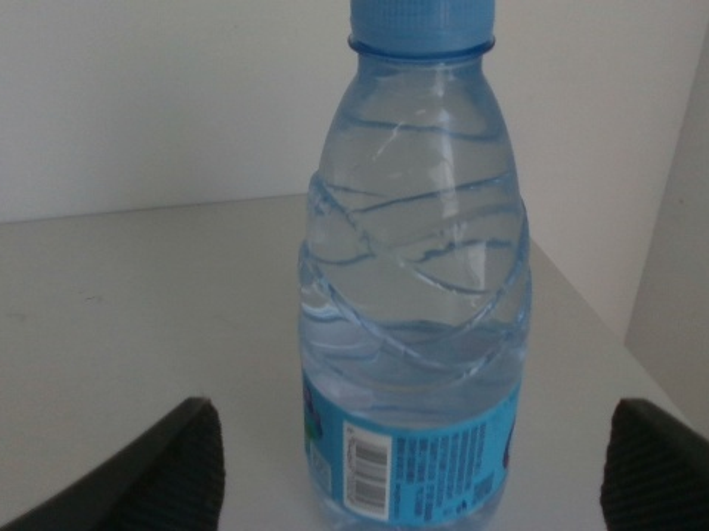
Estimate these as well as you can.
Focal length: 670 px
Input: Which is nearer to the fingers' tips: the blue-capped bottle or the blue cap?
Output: Go with the blue-capped bottle.
